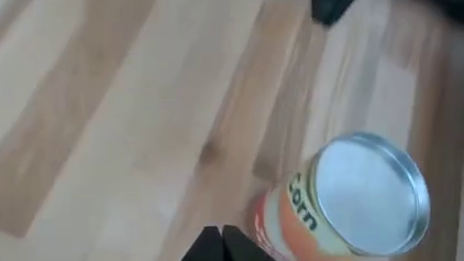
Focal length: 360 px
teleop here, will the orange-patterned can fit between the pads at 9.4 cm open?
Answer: yes
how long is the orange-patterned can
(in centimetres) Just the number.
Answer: 11.1
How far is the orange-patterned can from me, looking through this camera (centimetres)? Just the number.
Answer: 18.5
